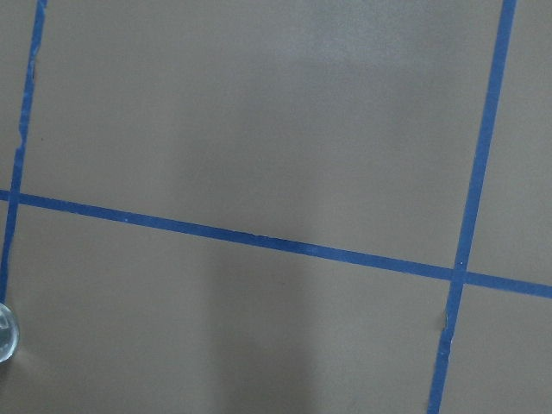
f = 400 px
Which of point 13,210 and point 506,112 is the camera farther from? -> Point 13,210.
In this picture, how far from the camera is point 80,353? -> Approximately 367 mm.
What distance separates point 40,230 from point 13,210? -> Approximately 33 mm.
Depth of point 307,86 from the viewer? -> Approximately 335 mm.
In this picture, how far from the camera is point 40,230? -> Approximately 369 mm.
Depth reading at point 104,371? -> Approximately 365 mm.
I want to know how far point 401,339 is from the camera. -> Approximately 331 mm.
